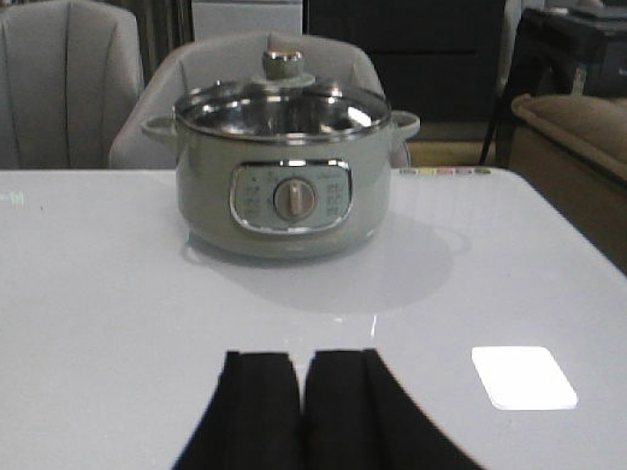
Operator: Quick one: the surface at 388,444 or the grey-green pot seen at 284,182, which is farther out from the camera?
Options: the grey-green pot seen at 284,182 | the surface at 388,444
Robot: the grey-green pot seen at 284,182
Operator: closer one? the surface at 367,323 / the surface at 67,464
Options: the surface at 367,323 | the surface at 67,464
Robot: the surface at 67,464
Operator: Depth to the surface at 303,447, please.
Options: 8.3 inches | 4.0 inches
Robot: 4.0 inches
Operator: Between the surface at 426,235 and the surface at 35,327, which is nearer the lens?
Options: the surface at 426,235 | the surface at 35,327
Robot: the surface at 35,327
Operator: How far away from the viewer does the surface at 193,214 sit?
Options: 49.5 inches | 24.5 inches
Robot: 24.5 inches
